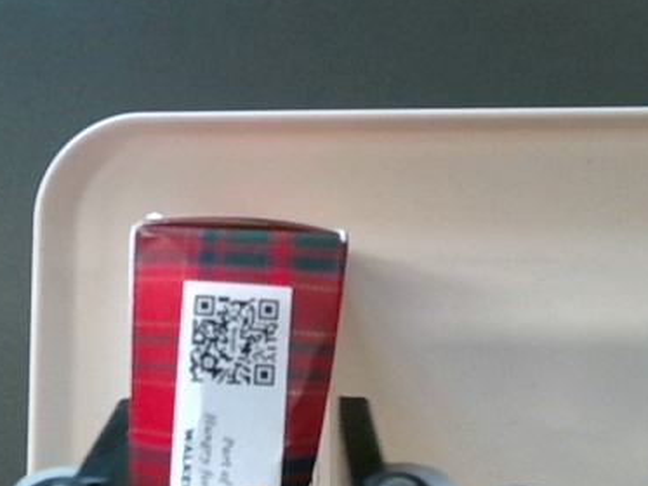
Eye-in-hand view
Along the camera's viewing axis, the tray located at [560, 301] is 22.7 centimetres out.
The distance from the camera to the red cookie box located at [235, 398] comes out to 11.8 centimetres.
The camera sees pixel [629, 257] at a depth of 22.8 centimetres.
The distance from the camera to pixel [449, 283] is 22.6 centimetres.
